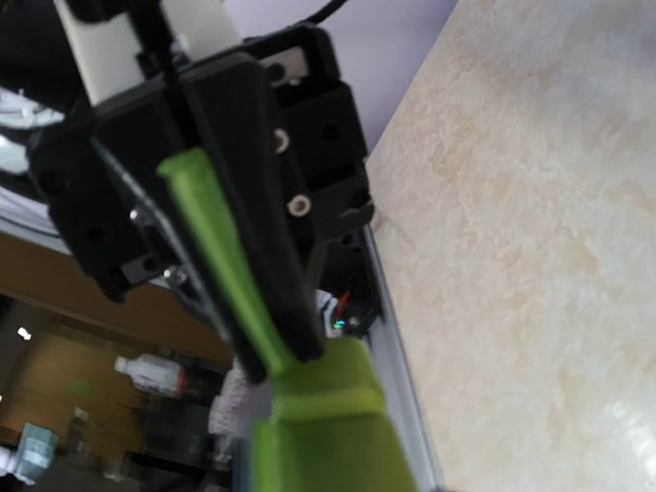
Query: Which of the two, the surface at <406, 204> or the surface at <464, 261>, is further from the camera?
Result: The surface at <406, 204>
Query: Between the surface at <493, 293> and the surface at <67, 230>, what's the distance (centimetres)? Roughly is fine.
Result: 31 cm
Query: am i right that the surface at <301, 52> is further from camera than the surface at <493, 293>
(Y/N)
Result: N
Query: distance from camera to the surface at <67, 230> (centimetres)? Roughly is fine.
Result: 15 cm
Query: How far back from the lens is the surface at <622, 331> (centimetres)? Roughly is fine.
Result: 26 cm
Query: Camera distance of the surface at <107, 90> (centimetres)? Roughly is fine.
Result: 15 cm
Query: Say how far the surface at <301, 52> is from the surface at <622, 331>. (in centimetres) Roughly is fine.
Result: 23 cm
